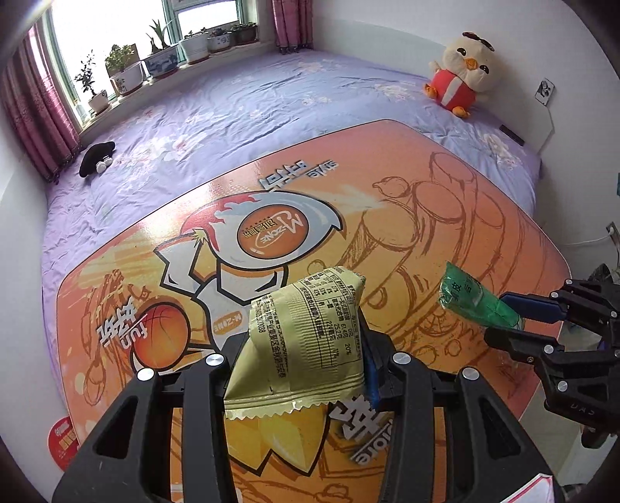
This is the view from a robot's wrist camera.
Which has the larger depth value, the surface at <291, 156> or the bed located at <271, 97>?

The bed located at <271, 97>.

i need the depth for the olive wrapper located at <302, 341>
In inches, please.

2.7 inches.

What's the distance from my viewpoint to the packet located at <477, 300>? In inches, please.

5.0 inches.

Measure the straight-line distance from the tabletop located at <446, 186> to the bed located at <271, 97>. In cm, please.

100.9 centimeters.

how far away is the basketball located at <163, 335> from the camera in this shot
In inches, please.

6.0 inches.

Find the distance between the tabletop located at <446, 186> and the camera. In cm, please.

24.1 centimeters.

